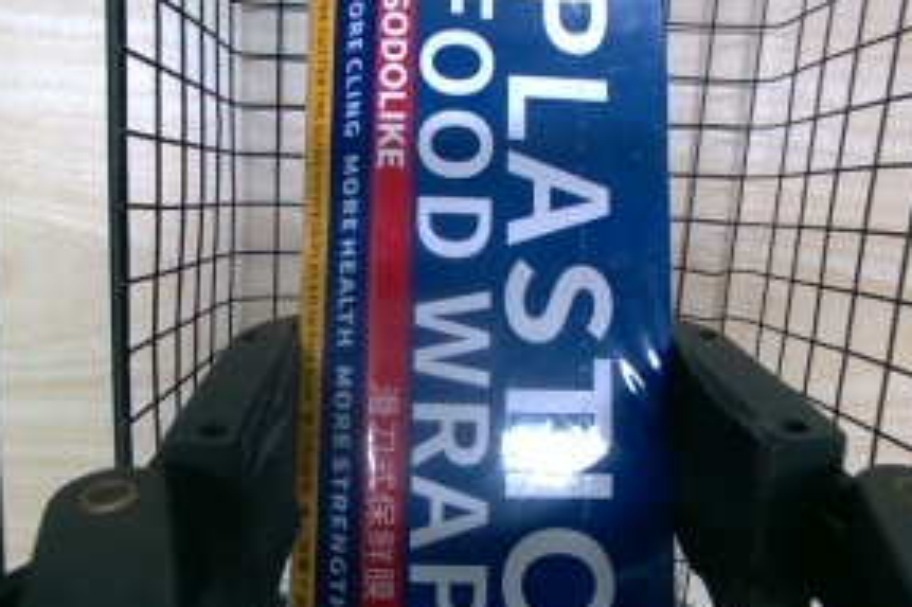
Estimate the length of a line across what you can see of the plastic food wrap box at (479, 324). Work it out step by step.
Physical span ≈ 4.5 cm
Endpoints: (306, 324), (672, 324)
Apparent span = 672 - 306 = 366 px
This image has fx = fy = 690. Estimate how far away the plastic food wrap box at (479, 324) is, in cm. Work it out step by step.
Distance from the camera = focal length × physical span / apparent span = 690 × 4.5 / 366 = 8.5 cm
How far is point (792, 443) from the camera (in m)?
0.064
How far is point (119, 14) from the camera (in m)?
0.114
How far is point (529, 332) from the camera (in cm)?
8.2
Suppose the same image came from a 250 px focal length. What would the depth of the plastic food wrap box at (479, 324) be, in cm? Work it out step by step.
Distance from the camera = focal length × physical span / apparent span = 250 × 4.5 / 366 = 3.1 cm
